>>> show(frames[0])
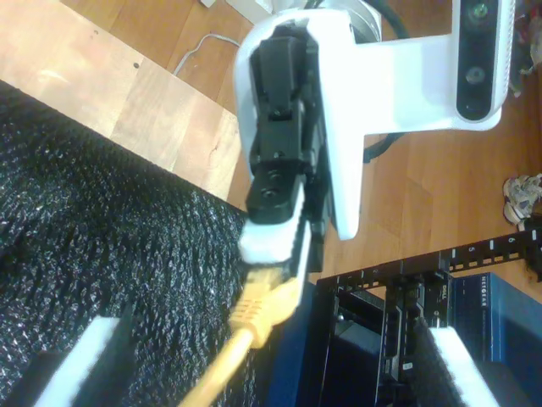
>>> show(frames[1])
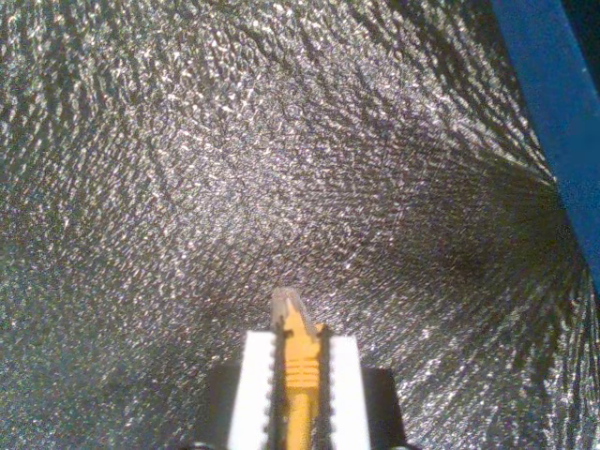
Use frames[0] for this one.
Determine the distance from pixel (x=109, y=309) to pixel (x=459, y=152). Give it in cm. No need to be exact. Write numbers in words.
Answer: two hundred twenty-five centimetres
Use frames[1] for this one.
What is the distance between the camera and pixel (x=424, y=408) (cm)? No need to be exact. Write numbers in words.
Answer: thirty-five centimetres
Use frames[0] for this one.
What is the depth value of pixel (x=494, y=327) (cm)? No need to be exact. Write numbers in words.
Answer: fifty centimetres
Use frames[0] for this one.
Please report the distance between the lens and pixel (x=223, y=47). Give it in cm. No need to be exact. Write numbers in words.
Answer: one hundred seventy-three centimetres
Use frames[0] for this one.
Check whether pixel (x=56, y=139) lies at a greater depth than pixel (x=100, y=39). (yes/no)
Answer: no
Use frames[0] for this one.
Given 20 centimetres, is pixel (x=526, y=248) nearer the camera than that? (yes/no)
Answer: no
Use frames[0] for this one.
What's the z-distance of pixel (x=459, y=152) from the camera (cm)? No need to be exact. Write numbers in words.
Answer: two hundred forty-seven centimetres
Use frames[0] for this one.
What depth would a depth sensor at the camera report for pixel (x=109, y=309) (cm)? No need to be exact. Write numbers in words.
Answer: fifty centimetres
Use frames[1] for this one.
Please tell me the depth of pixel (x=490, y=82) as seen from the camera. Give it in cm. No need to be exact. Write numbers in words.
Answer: thirty-nine centimetres
